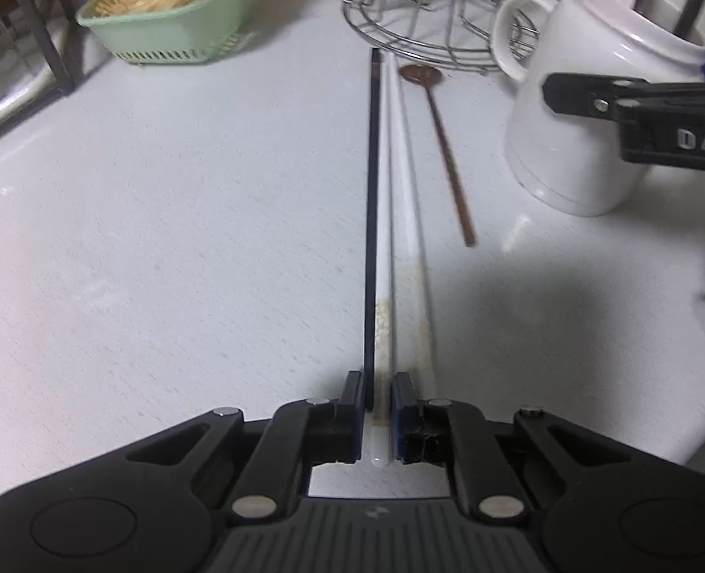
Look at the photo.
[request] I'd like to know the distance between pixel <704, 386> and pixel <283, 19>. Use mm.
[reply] ~408 mm
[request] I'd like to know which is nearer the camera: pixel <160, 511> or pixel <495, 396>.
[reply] pixel <160, 511>
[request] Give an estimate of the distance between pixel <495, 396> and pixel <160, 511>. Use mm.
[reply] ~158 mm
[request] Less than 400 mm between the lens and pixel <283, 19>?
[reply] yes
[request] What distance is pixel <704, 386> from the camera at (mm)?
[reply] ~180 mm
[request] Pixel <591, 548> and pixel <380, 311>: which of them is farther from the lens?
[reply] pixel <380, 311>
